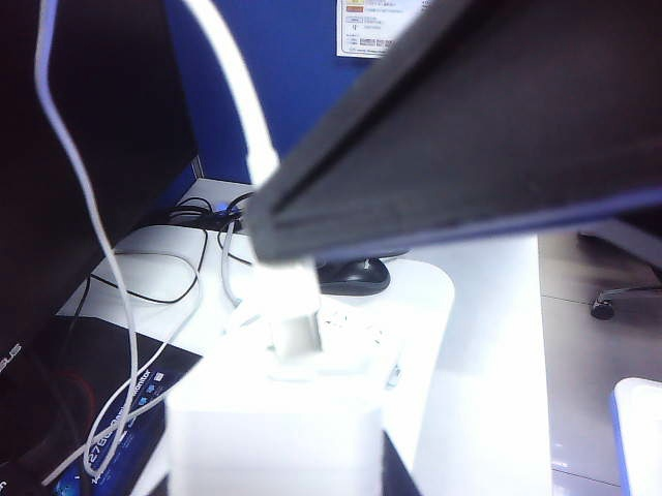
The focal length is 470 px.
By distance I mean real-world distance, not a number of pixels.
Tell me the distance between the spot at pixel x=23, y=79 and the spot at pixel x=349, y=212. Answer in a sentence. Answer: The distance is about 34.9 cm.
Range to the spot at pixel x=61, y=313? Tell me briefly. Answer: 56.3 cm, roughly.
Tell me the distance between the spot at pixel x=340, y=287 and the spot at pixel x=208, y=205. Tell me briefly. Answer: Somewhere around 35.1 cm.
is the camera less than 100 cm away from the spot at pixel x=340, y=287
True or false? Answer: true
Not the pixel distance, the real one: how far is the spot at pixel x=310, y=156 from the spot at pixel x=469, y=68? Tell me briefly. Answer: Straight line: 2.6 cm.
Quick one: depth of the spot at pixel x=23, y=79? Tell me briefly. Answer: 32.1 cm, roughly.
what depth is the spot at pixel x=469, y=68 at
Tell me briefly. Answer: Around 6.6 cm.
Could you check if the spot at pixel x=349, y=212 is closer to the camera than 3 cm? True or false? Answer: false
